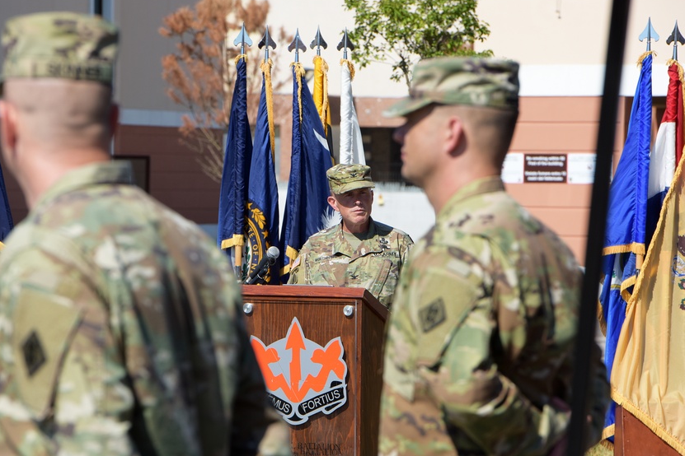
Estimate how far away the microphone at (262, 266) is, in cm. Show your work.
Edge pixels: (277, 247), (250, 284)
True size parallel to the image plane ≈ 20.4 cm
Size in the image = √((277 - 250)² + (284 - 247)²) = 46 px
Focal length ≈ 2040 px
Distance from the camera = focal length × true size / size in the image = 2040 × 20.4 / 46 = 904.7 cm
